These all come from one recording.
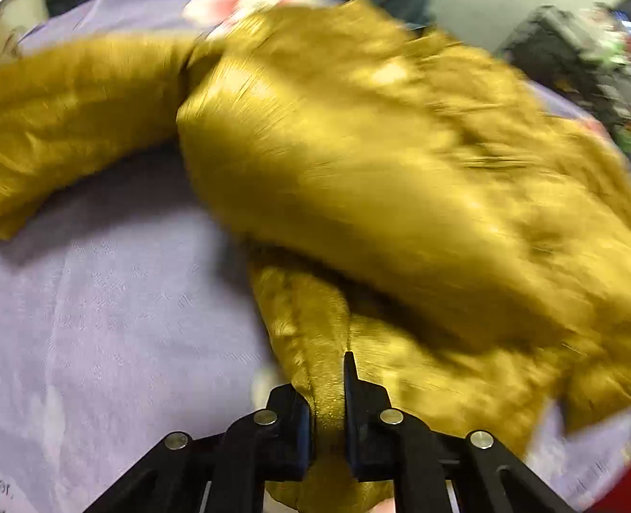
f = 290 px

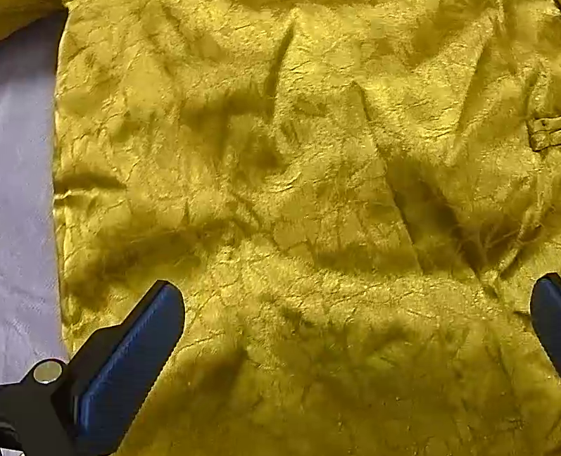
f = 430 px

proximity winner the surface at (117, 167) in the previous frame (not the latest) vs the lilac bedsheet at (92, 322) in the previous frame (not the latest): The lilac bedsheet at (92, 322) in the previous frame (not the latest).
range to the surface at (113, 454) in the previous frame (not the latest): 12 cm.
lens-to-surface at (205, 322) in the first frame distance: 16 cm.
